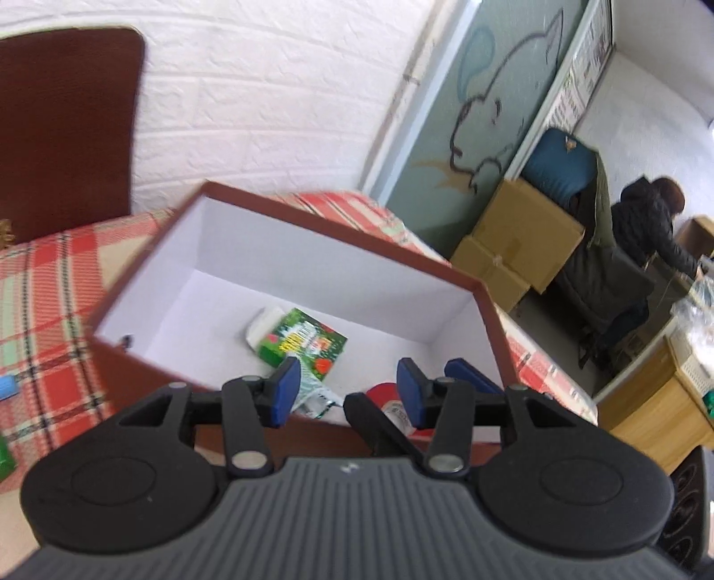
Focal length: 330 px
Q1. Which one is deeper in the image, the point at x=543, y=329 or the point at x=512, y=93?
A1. point at x=543, y=329

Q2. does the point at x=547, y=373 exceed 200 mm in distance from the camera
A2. Yes.

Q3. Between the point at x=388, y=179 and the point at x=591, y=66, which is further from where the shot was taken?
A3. point at x=591, y=66

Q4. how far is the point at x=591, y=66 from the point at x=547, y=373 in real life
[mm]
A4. 1976

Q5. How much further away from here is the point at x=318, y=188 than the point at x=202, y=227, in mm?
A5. 348

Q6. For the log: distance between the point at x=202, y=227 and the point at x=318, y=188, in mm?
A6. 383

